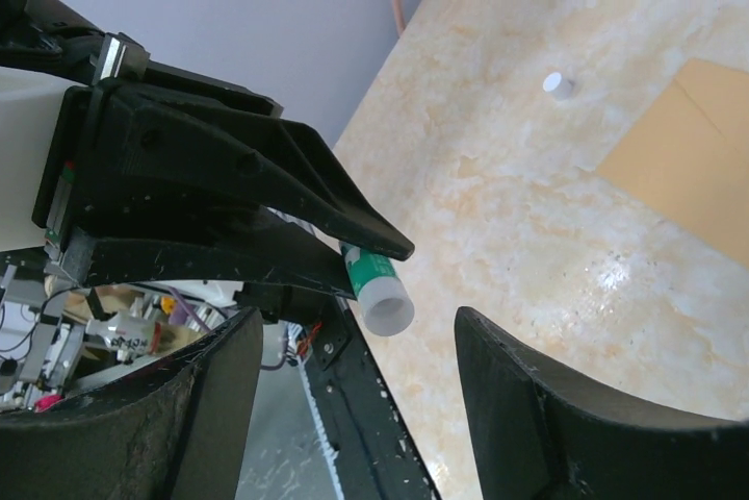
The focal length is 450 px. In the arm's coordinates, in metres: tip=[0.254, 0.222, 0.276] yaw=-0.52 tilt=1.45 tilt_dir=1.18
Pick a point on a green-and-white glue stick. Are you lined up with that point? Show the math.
Green-and-white glue stick: at (379, 289)
Going straight down, the gripper lands at: (659, 412)
Offset right in the picture ≈ -0.006 m
Offset up in the picture ≈ 0.016 m
Picture right, in the arm's axes = (cos(yaw), sin(yaw)) = (cos(-0.52), sin(-0.52)) = (0.868, -0.497)
Picture up, in the arm's axes = (-sin(yaw), cos(yaw)) = (0.497, 0.868)
Move = offset right × picture right + offset up × picture up = -0.006 × (0.868, -0.497) + 0.016 × (0.497, 0.868) = (0.003, 0.017) m
New position = tip + move = (0.254, 0.222) + (0.003, 0.017) = (0.257, 0.239) m
Length of the move = √(0.003² + 0.017²) = 0.017 m
Lined up (within 0.02 m)? 0.017 < 0.02, so yes
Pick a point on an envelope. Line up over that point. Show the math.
Envelope: at (713, 156)
Going straight down, the gripper lands at: (659, 412)
Offset right in the picture ≈ 0.088 m
Offset up in the picture ≈ 0.164 m
Picture right, in the arm's axes = (cos(yaw), sin(yaw)) = (cos(-0.52), sin(-0.52)) = (0.868, -0.497)
Picture up, in the arm's axes = (-sin(yaw), cos(yaw)) = (0.497, 0.868)
Move = offset right × picture right + offset up × picture up = 0.088 × (0.868, -0.497) + 0.164 × (0.497, 0.868) = (0.158, 0.099) m
New position = tip + move = (0.254, 0.222) + (0.158, 0.099) = (0.412, 0.321) m
Length of the move = √(0.158² + 0.099²) = 0.186 m
Lined up already (within 0.02 m)? 0.186 ≥ 0.02, so no
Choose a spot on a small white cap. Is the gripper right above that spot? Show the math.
Small white cap: at (557, 83)
Going straight down, the gripper lands at: (659, 412)
Offset right in the picture ≈ 0.008 m, ignoring height (the point only appears left of the landing spot because of the viewpoint)
Offset up in the picture ≈ 0.296 m
Picture right, in the arm's axes = (cos(yaw), sin(yaw)) = (cos(-0.52), sin(-0.52)) = (0.868, -0.497)
Picture up, in the arm's axes = (-sin(yaw), cos(yaw)) = (0.497, 0.868)
Move = offset right × picture right + offset up × picture up = 0.008 × (0.868, -0.497) + 0.296 × (0.497, 0.868) = (0.154, 0.253) m
New position = tip + move = (0.254, 0.222) + (0.154, 0.253) = (0.408, 0.475) m
Length of the move = √(0.154² + 0.253²) = 0.296 m
Lined up (within 0.02 m)? 0.296 ≥ 0.02, so no
